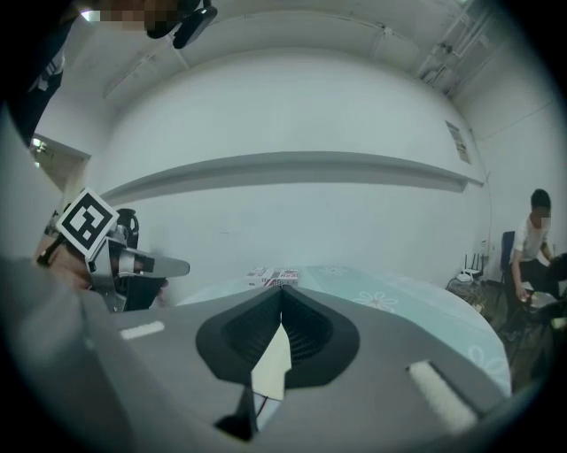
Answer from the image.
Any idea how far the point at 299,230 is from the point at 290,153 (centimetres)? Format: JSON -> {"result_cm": 52.3}
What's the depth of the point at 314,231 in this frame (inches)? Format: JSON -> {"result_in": 35.8}
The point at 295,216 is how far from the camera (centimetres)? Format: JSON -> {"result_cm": 92.4}
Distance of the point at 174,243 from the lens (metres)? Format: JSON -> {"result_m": 0.970}
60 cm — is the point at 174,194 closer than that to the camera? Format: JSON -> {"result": false}
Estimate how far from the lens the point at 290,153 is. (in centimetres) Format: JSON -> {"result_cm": 81.8}
